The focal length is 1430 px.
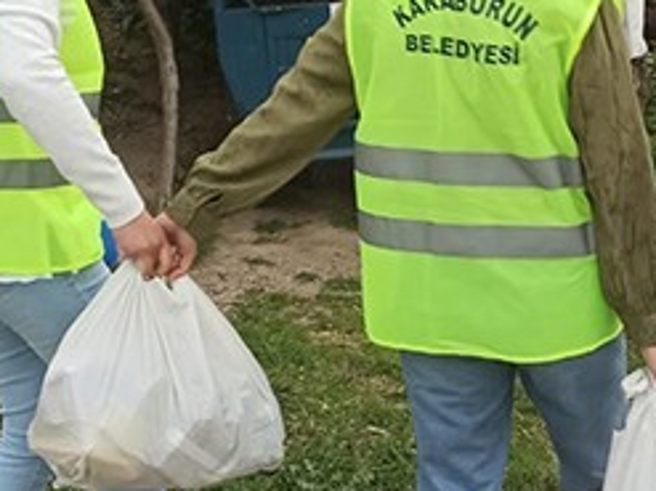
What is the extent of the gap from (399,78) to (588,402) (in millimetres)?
687

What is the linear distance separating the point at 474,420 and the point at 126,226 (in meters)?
0.71

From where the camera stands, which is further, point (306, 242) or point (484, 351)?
point (306, 242)

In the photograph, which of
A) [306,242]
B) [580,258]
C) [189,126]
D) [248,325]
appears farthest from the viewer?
[189,126]

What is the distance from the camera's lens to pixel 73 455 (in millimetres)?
2608

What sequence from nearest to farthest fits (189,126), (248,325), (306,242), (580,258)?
(580,258)
(248,325)
(306,242)
(189,126)

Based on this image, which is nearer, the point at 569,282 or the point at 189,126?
the point at 569,282

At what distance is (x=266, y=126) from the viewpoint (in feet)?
8.81

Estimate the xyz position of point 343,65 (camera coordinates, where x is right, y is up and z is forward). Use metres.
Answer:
(0.03, 0.33, 2.63)

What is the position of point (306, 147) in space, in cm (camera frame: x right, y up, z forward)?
(-4, 19, 270)

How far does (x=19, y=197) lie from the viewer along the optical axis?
2.68 meters

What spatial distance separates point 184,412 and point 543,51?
93 centimetres

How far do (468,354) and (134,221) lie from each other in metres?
0.63

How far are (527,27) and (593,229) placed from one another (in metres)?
0.38

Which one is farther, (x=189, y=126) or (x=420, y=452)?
(x=189, y=126)

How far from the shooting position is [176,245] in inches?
104

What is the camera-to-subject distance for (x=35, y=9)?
2498 mm

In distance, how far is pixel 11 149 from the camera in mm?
2665

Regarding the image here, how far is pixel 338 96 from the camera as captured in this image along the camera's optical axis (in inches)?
104

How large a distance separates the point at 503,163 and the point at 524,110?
0.10 metres

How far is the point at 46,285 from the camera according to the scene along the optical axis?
2.72 m

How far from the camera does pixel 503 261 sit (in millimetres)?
2458

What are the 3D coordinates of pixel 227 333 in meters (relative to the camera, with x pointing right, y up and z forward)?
(-0.19, -0.17, 2.78)
